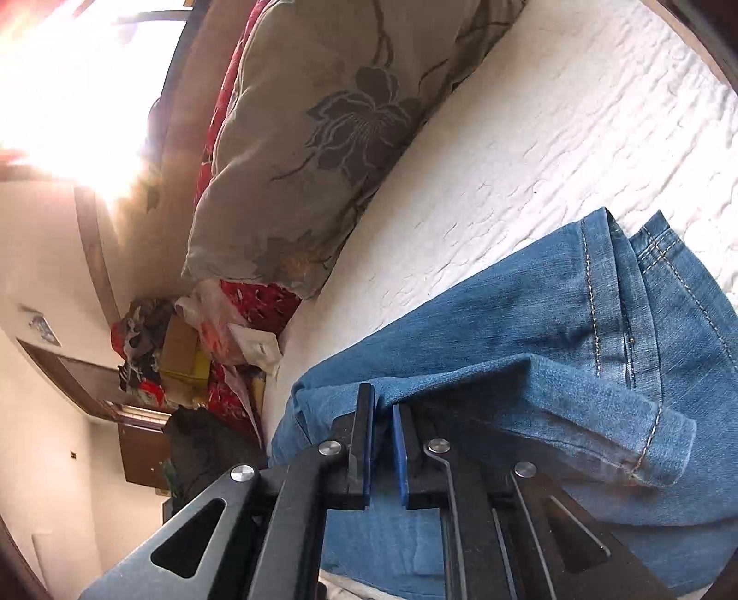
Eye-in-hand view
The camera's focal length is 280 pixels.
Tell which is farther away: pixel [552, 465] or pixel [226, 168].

pixel [226, 168]

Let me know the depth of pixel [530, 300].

13.5 centimeters

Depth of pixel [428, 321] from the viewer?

18.5 centimeters

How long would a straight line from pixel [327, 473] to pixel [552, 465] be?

10.6 centimeters

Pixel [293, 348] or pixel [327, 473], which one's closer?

pixel [327, 473]

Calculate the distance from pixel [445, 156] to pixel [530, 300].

19.3 centimeters

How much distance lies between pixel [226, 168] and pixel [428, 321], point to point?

32.4 centimeters

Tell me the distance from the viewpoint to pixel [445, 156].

25.0 centimeters

